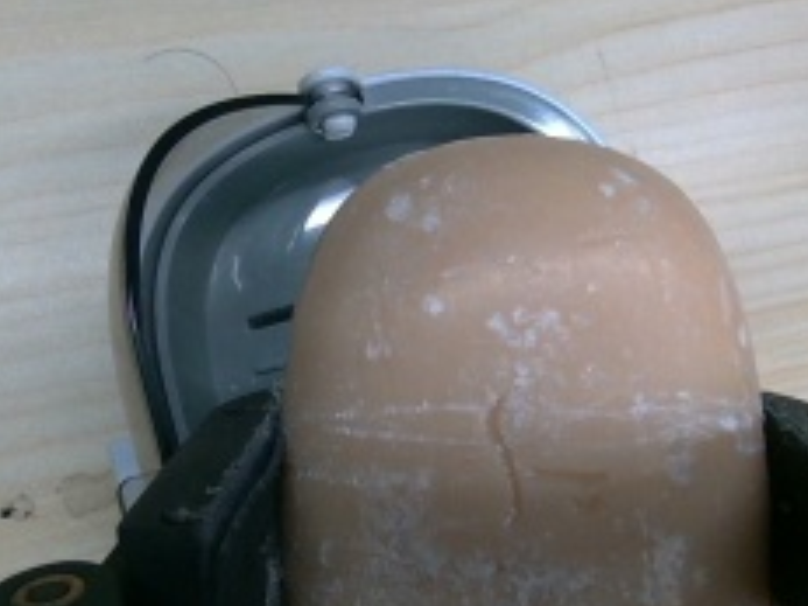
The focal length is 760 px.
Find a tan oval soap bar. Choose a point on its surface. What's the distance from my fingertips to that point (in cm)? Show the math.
Where the fingertips would meet: at (520, 439), depth ≈ 11.2 cm
Tan oval soap bar: at (526, 443), depth ≈ 7.9 cm
Forward = object depth - fingertip depth = 7.9 - 11.2 = -3.3 cm
Right of the fingertips ≈ -0.3 cm
Down from the fingertips ≈ -0.2 cm
Distance = sqrt(forward^2 + right^2 + down^2) = sqrt((-3.3)^2 + (-0.3)^2 + (-0.2)^2) = 3.3 cm
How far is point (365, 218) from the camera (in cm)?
8.8
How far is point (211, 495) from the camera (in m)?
0.072
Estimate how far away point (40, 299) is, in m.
0.152
